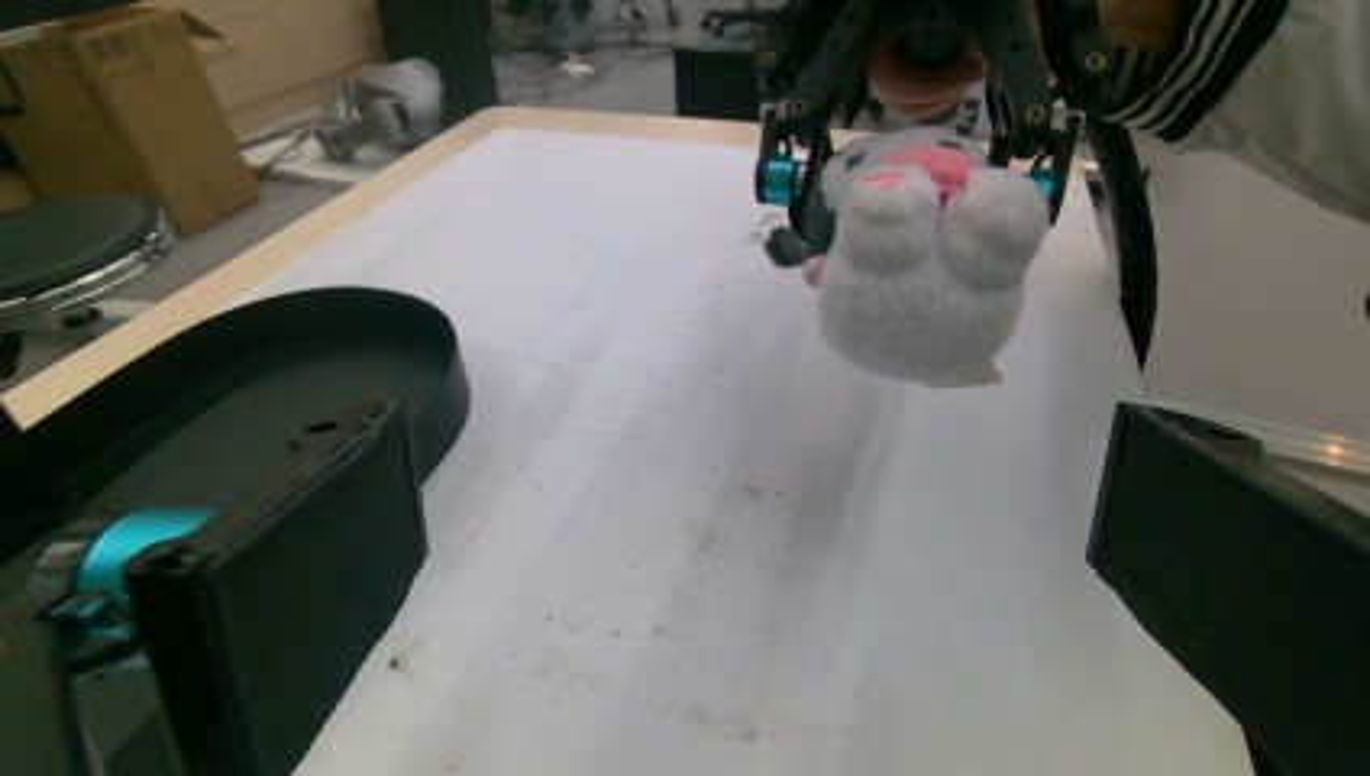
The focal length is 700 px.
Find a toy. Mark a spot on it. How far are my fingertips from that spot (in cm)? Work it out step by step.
Where the fingertips would meet: pixel (745, 434), depth ≈ 11.4 cm
Toy: pixel (925, 269), depth ≈ 15.4 cm
Forward = object depth − fingertip depth = 15.4 − 11.4 = 4.0 cm
Right of the fingertips ≈ 4.3 cm
Down from the fingertips ≈ -3.3 cm
Total distance = √(forward² + right² + down²) = √(4.0² + 4.3² + (-3.3)²) = 6.7 cm
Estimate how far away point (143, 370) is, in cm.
32.6
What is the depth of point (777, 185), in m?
0.231
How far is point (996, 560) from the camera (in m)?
0.260
